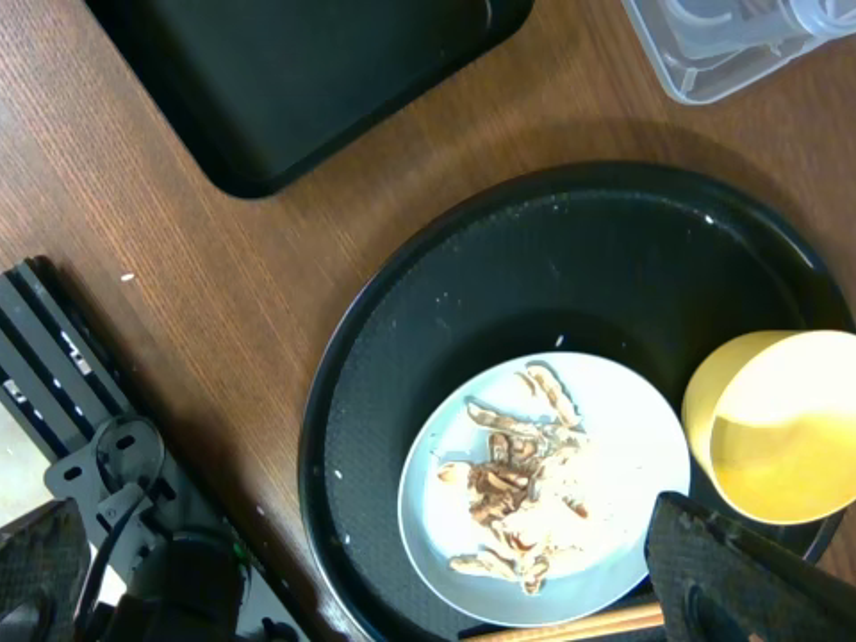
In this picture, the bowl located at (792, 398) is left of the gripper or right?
right
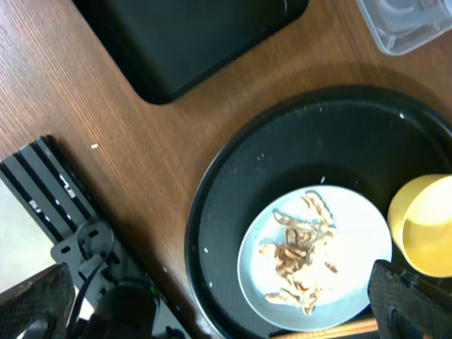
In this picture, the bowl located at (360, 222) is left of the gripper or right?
right
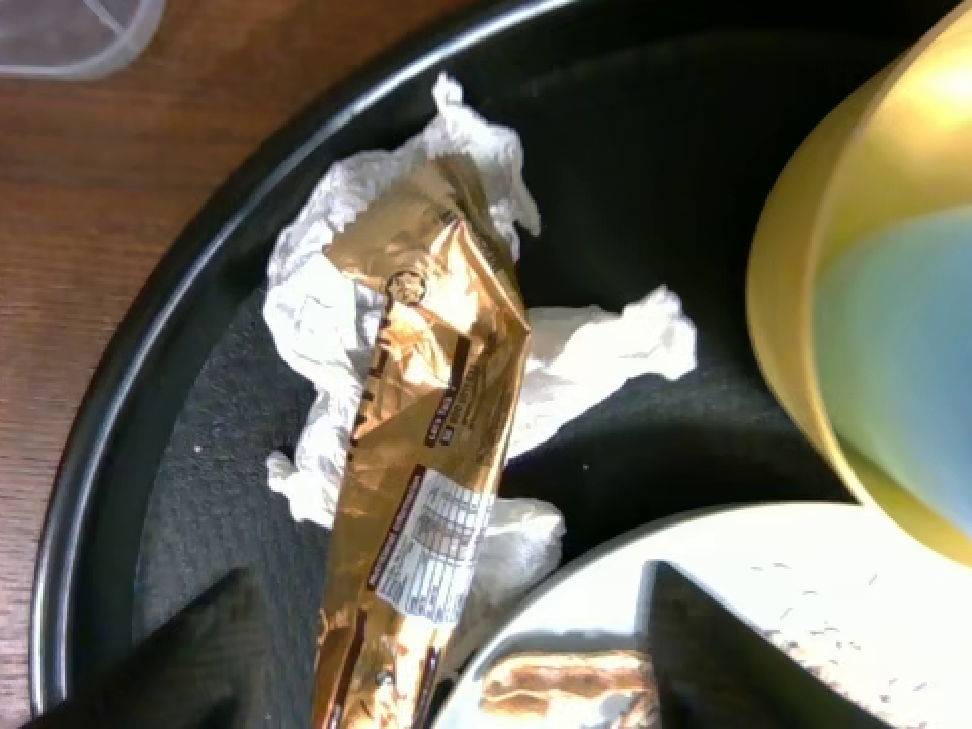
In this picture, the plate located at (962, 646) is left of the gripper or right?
right
